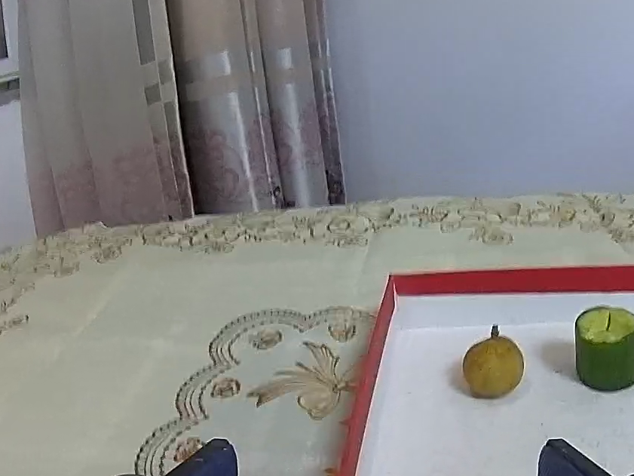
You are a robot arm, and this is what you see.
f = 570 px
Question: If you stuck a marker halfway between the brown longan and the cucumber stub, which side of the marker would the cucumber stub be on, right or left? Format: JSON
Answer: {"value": "right"}

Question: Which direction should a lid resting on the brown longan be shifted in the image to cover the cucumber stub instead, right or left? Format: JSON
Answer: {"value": "right"}

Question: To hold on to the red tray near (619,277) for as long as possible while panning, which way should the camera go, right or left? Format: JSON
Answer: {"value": "right"}

